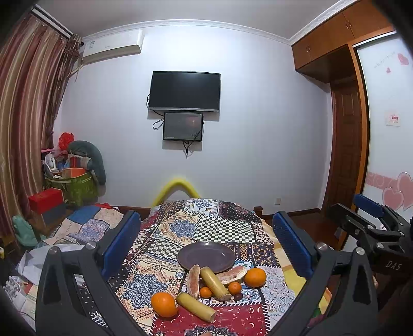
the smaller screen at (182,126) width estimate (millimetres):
399
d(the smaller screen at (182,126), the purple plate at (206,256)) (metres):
1.279
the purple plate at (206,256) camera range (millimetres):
497
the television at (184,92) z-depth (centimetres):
147.9
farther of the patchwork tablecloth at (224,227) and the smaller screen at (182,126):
smaller screen
